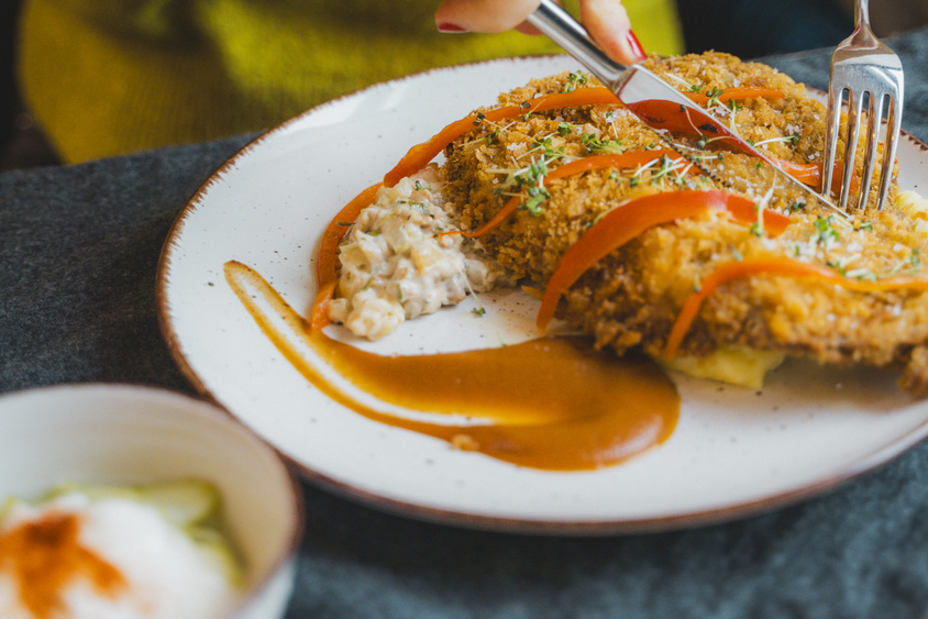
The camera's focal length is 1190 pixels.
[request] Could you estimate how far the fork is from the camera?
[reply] Roughly 41.7 cm.
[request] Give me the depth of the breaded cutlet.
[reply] Roughly 37.5 cm.
